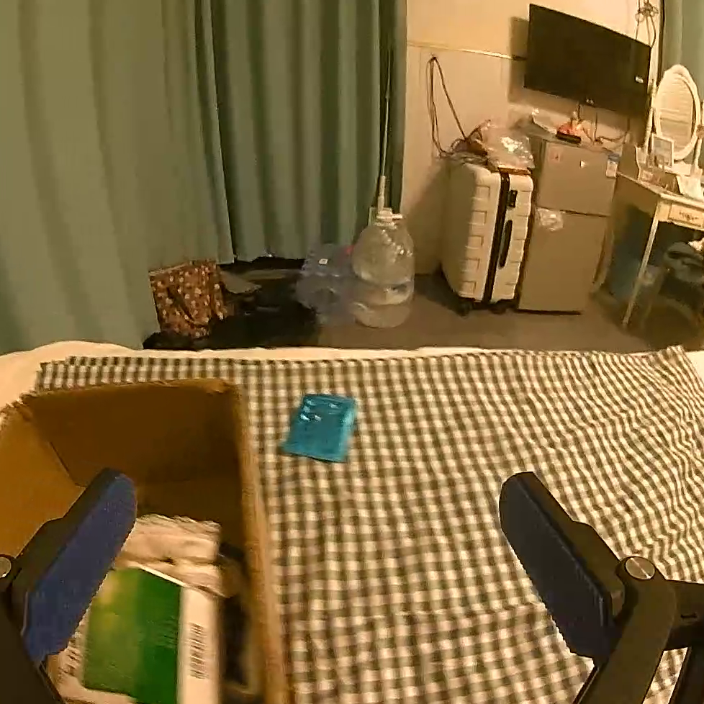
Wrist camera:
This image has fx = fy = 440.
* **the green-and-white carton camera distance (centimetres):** 19.3
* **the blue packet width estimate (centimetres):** 7.7
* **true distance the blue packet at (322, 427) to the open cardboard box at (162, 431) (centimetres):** 18.9
